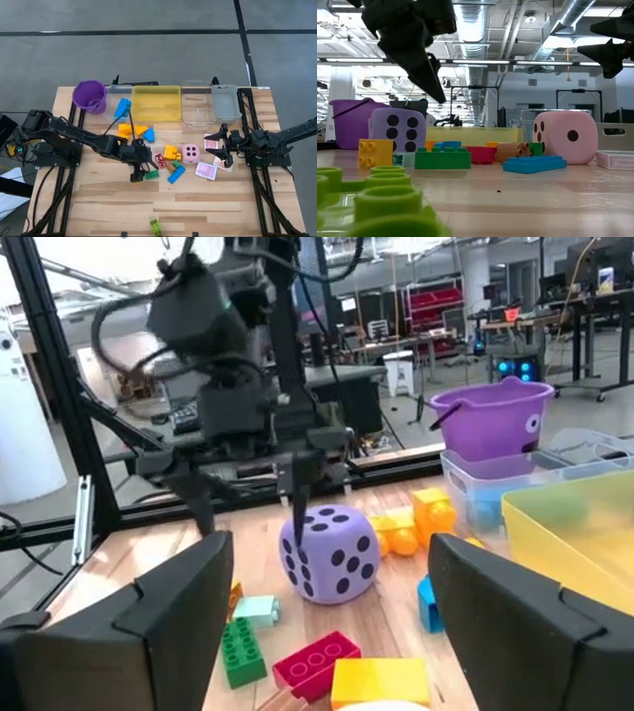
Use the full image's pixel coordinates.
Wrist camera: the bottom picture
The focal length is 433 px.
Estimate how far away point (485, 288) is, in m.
4.613
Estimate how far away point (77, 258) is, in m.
4.261
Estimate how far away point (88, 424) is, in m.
0.694
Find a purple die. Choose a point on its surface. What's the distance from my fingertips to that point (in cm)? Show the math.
Where the fingertips would meet: pixel (334, 549), depth ≈ 10.9 cm
Purple die: pixel (329, 553), depth ≈ 41.0 cm
Ahead = object depth − fingertip depth = 41.0 − 10.9 = 30.1 cm
Right of the fingertips ≈ 2.4 cm
Down from the fingertips ≈ 5.6 cm
Distance = √(ahead² + right² + down²) = √(30.1² + 2.4² + 5.6²) = 30.7 cm
